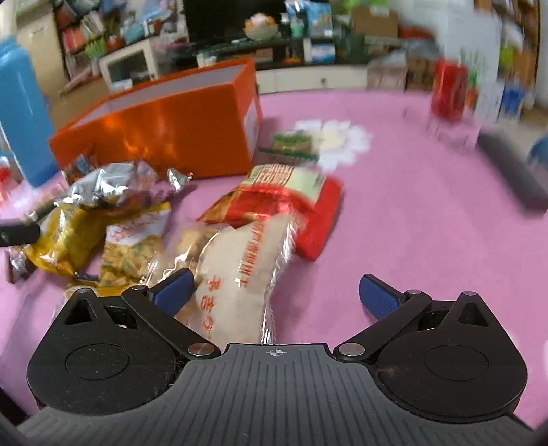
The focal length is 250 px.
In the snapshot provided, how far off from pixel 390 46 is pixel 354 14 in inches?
12.38

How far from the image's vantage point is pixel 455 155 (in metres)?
0.276

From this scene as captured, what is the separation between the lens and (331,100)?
445mm

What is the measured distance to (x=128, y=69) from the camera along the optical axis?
1415 millimetres

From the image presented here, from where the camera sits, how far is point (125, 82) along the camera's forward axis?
1.405 m

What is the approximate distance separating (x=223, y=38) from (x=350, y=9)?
923mm

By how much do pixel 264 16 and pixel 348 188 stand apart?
4.939ft

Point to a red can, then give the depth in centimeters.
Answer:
(449, 89), 31.3 centimeters

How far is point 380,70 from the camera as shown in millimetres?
1292

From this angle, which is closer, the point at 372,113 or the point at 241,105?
the point at 241,105

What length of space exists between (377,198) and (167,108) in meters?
0.221

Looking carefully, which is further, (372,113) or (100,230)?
(372,113)

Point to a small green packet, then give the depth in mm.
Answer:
(291,144), 278 mm

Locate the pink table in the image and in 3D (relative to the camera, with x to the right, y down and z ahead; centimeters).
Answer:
(411, 223), at (11.4, 0.7, 20.1)

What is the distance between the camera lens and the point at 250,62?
0.998 feet

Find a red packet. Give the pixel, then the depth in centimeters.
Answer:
(291, 202), 19.7 centimeters

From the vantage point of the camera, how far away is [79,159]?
229 mm

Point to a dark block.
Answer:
[510, 168]

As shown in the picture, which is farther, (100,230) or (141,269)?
(100,230)

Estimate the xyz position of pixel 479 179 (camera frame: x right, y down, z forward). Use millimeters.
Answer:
(240, -43, 236)

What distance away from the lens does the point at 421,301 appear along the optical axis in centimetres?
7.8

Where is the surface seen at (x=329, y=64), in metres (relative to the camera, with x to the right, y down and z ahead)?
(0.299, -0.892, 1.308)
